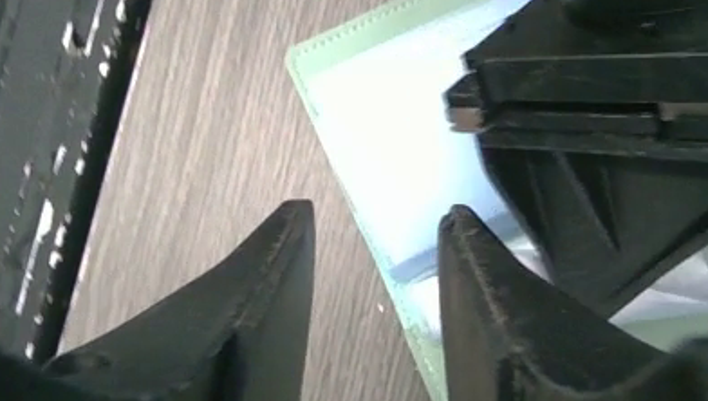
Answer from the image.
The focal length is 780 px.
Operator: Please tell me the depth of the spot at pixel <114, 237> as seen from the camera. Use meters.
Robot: about 0.283 m
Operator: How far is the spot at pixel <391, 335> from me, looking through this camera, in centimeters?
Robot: about 26.7 cm
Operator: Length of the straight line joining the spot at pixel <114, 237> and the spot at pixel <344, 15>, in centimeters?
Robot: about 11.3 cm
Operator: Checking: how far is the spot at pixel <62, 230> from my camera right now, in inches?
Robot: about 11.2 in
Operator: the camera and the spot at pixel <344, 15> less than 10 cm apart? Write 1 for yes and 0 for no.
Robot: 0
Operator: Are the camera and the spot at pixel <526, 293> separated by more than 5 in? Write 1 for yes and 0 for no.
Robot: 0
